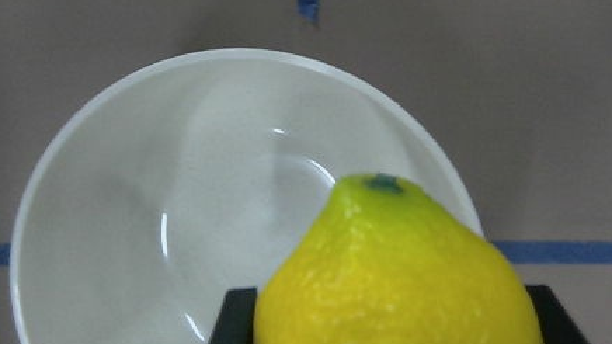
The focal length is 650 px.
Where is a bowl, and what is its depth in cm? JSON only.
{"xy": [187, 179], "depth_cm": 26.7}
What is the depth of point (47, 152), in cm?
20.6
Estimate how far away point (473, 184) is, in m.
0.268
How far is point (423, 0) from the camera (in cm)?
26.3
